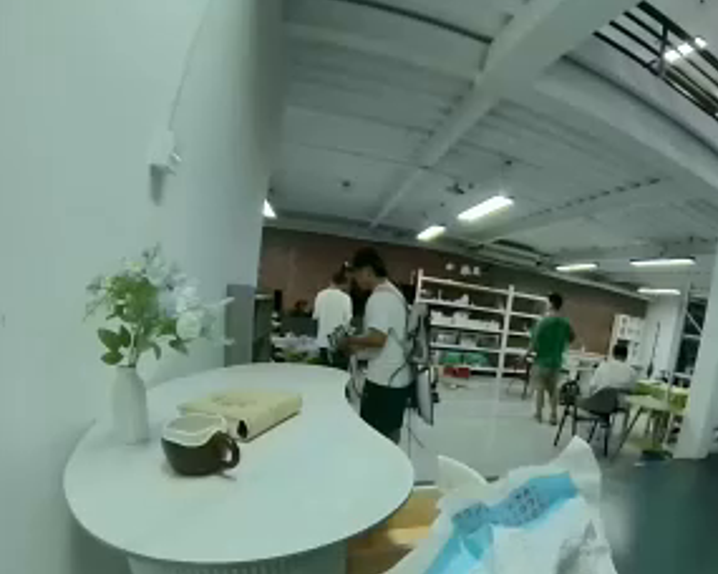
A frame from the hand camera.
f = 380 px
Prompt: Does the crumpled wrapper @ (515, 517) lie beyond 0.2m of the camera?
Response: No

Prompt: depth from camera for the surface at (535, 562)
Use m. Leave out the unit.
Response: 0.08

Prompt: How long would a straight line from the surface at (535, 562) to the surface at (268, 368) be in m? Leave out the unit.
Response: 1.37

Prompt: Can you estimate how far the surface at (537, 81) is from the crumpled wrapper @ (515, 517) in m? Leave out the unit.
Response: 2.48

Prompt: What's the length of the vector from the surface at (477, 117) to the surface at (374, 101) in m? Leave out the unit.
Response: 0.88

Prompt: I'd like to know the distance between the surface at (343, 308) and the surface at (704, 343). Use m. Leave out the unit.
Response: 3.71

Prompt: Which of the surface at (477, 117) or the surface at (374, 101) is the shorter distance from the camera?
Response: surface at (477, 117)

